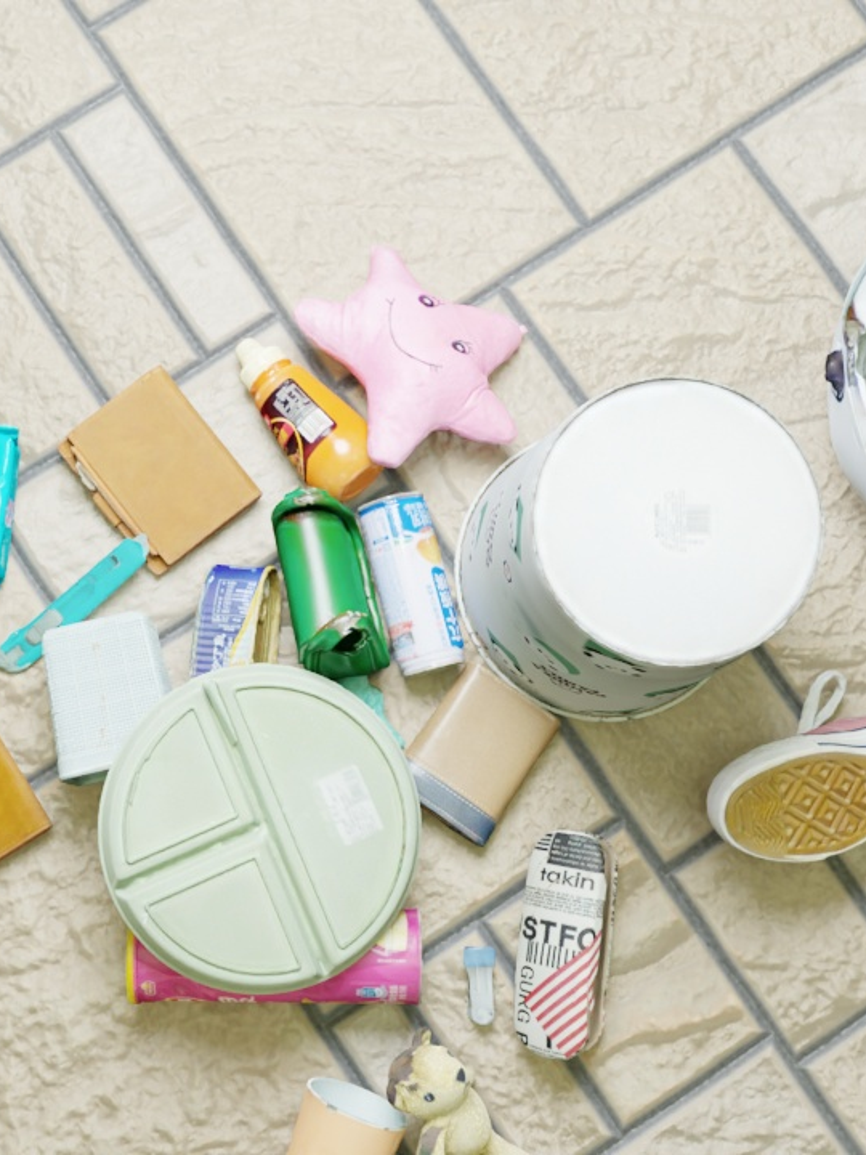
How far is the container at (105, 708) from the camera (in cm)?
108.8
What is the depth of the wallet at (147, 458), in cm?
113.8
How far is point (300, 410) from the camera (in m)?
1.100
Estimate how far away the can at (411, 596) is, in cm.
111.5
